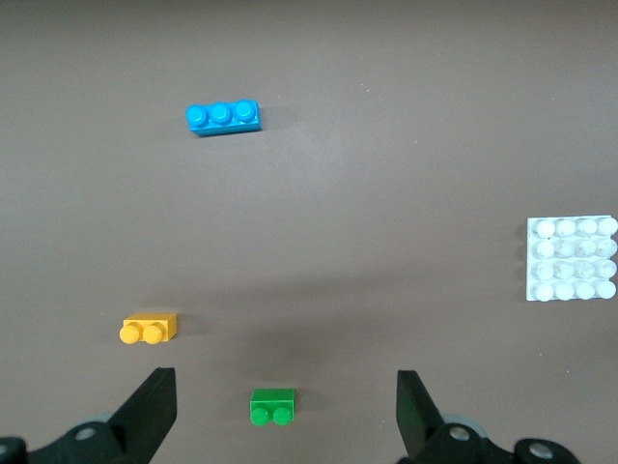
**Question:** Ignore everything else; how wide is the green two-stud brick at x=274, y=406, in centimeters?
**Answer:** About 6 centimeters.

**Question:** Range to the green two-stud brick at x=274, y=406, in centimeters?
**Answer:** The depth is 53 centimeters.

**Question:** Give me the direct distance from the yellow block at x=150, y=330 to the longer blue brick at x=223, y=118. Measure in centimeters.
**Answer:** Straight line: 30 centimeters.

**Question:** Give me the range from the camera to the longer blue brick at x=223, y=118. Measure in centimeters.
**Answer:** The longer blue brick at x=223, y=118 sits about 49 centimeters away.

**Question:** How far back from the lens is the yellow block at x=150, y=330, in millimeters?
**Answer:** Somewhere near 510 millimeters.

